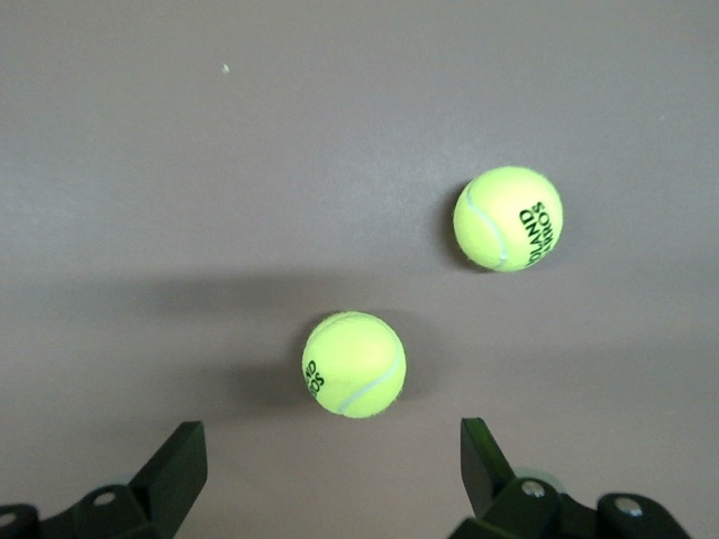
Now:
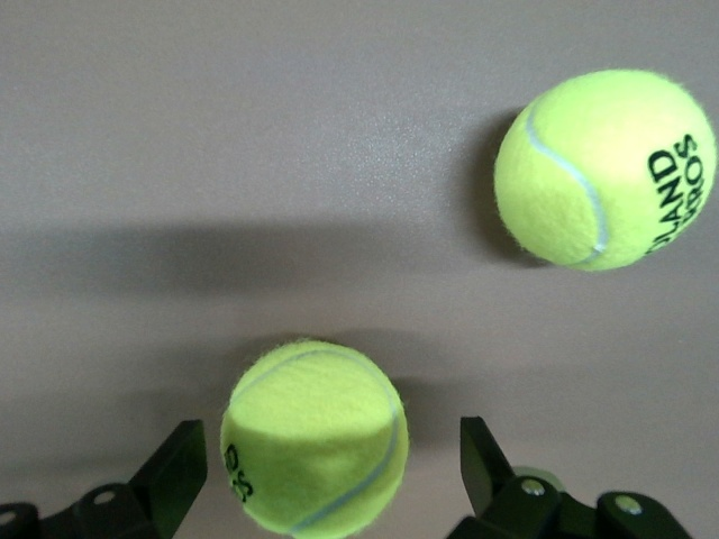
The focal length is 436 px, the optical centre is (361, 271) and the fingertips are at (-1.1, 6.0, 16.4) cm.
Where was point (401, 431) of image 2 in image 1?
[400, 356]
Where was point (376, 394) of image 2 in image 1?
[387, 336]
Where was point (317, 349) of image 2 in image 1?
[355, 314]
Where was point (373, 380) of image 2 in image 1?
[386, 330]
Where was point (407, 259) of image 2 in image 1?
[407, 268]
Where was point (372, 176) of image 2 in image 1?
[386, 219]
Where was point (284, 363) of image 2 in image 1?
[338, 320]
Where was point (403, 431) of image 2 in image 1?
[401, 357]
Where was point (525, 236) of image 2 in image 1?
[468, 252]
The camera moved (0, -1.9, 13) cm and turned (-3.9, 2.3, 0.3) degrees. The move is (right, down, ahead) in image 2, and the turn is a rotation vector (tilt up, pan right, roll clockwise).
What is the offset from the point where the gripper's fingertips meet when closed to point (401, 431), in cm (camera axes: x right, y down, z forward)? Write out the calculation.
In image 1: (400, 356)
Lens distortion: small
Without the rotation = (400, 356) rotated by (3.9, -2.3, -0.3) degrees = (382, 325)
Parallax in y = 325 - 431 = -106 px
Pixels from centre = 325 - 271 = 54 px
Depth = (focal length * move down - pixels from centre * move ahead) / parallax = (436 * (-1.9) - 54 * 13) / (-106) = (-828.4 - 702) / (-106) = -1530.4 / (-106) = 14.4 cm
Right of the camera = (x - centre x) * depth / focal length = (401 - 361) * 14.4 / 436 = 1.3 cm
Down from the camera = (y - centre y) * depth / focal length = (431 - 271) * 14.4 / 436 = 5.3 cm
Offset = (right, down, depth) - fingertips = (1.3, 5.3, 14.4) - (-1.1, 6.0, 16.4) = (2.4, -0.7, -2.0) cm
Between the fingers? maybe
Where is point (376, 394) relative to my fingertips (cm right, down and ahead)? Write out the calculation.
In image 1: (387, 336)
Lens distortion: small
Without the rotation = (387, 336) rotated by (3.9, -2.3, -0.3) degrees = (370, 306)
Parallax in y = 306 - 394 = -88 px
Pixels from centre = 306 - 271 = 35 px
Depth = (focal length * move down - pixels from centre * move ahead) / parallax = (436 * (-1.9) - 35 * 13) / (-88) = (-828.4 - 455) / (-88) = -1283.4 / (-88) = 14.6 cm
Right of the camera = (x - centre x) * depth / focal length = (376 - 361) * 14.6 / 436 = 0.5 cm
Down from the camera = (y - centre y) * depth / focal length = (394 - 271) * 14.6 / 436 = 4.1 cm
Offset = (right, down, depth) - fingertips = (0.5, 4.1, 14.6) - (-1.1, 6.0, 16.4) = (1.6, -1.9, -1.8) cm
Between the fingers? no
